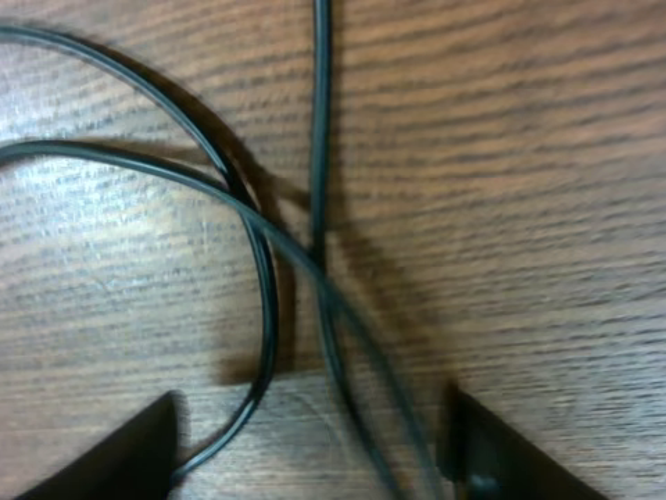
Operator: Pixel (x=120, y=121) is less than 16 cm from camera, true? (Y/N)
Robot: Y.
Operator: Find the distance between pixel (x=464, y=168) and pixel (x=301, y=202). Report lengths in cm. A rough figure will do.
Robot: 3 cm.
Operator: Checking: how far is pixel (x=340, y=463) from my camera right now? Report lengths in cm. A rough figure will do.
Robot: 11 cm.
Operator: What is the depth value of pixel (x=153, y=103)? Report lengths in cm. A rough figure will do.
Robot: 9 cm.
Operator: What is the distance between the camera and pixel (x=493, y=395)? Report lengths in cm. A rough figure will do.
Robot: 10 cm.
Operator: Tell me the distance from the viewpoint to pixel (x=464, y=168). Report lengths in cm. A rough figure will do.
Robot: 9 cm.
